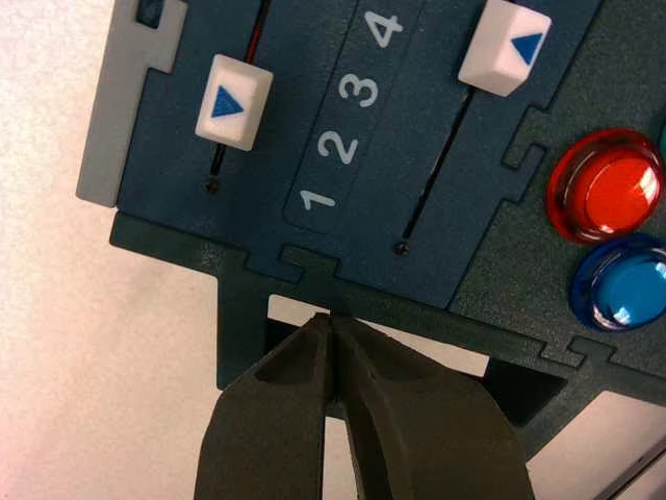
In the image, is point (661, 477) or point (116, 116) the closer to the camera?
point (116, 116)

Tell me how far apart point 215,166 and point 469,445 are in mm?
86

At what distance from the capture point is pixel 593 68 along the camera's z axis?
0.127 meters

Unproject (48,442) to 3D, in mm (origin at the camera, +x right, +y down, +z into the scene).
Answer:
(-158, 107, 236)

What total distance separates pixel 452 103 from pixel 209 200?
0.228 feet

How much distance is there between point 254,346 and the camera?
139 mm

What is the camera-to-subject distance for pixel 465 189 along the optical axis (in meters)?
0.131

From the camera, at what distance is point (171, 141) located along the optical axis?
11.3cm

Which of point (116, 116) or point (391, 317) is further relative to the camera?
point (391, 317)

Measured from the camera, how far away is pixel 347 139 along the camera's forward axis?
0.120 metres

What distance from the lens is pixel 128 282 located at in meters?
0.212

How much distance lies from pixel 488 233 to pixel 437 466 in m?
0.082

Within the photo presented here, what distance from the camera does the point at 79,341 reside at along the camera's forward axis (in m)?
0.218

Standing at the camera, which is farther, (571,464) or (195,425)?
(571,464)

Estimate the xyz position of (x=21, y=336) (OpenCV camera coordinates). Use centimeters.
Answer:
(-15.6, 4.4, 21.3)

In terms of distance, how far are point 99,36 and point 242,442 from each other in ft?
0.580

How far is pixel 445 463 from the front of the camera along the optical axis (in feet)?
0.231
